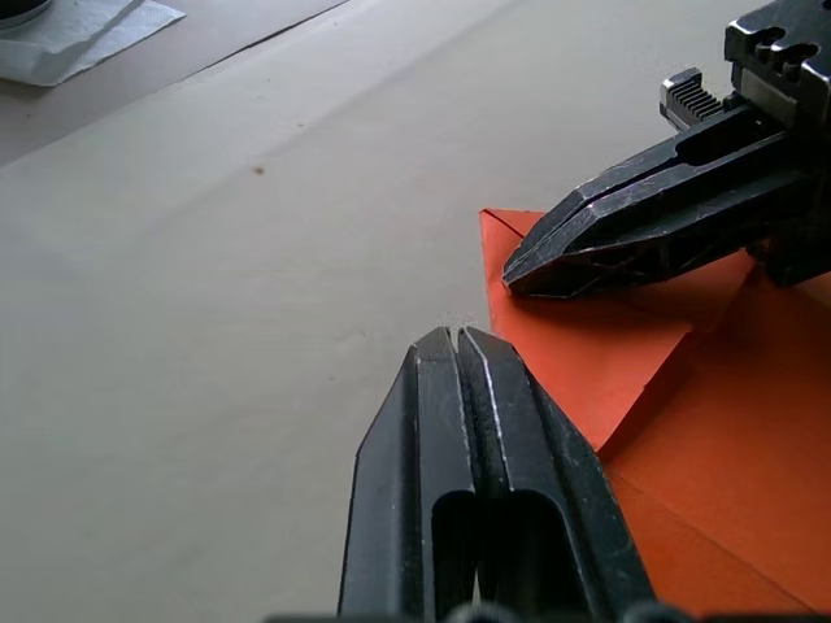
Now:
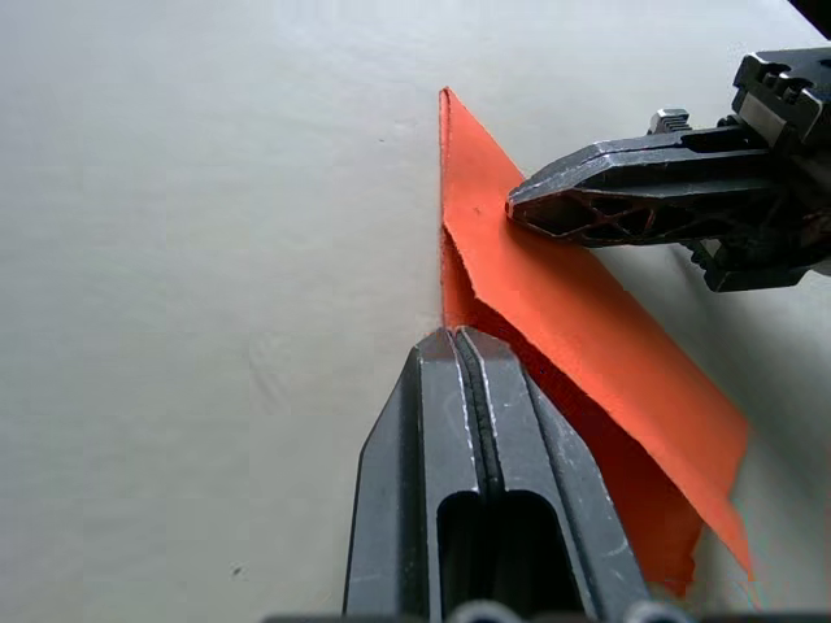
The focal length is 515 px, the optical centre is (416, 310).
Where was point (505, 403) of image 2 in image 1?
on the gripper
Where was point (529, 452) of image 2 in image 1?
on the gripper
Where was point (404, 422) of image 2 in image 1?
on the gripper
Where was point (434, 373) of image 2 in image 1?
on the gripper
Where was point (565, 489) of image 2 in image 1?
on the gripper
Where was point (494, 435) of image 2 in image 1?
on the gripper
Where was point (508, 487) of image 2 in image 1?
on the gripper
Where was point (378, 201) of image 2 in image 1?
hidden
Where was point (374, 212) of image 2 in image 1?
hidden
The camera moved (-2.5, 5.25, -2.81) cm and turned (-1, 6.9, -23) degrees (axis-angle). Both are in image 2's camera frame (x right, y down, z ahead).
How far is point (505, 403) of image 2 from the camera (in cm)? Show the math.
In image 1: it moves with the camera, so can't triangulate
Depth ≈ 6.9 cm
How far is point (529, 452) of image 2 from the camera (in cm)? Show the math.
In image 1: it moves with the camera, so can't triangulate
Depth ≈ 6.3 cm
